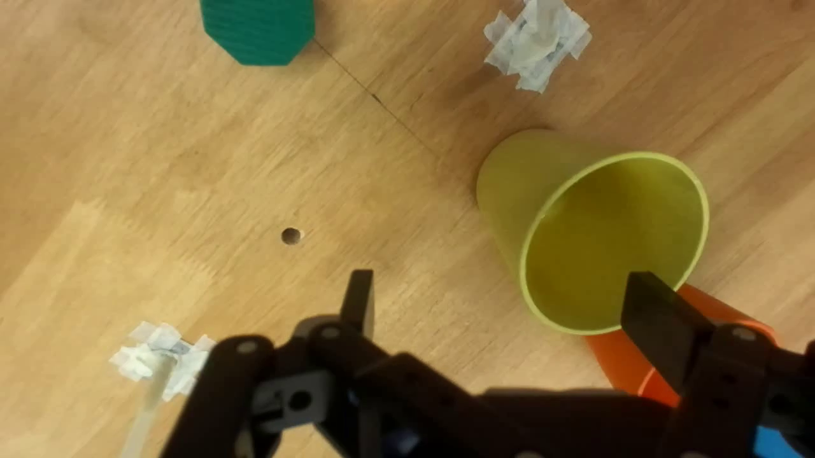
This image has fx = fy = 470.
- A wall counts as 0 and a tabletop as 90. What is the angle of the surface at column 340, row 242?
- 90 deg.
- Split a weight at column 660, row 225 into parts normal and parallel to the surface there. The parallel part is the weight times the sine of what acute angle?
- 73 deg.
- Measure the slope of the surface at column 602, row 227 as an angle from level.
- 84 deg.
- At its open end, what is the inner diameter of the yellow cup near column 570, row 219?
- 7.1 centimeters.
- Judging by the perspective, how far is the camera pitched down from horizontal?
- 63 deg.
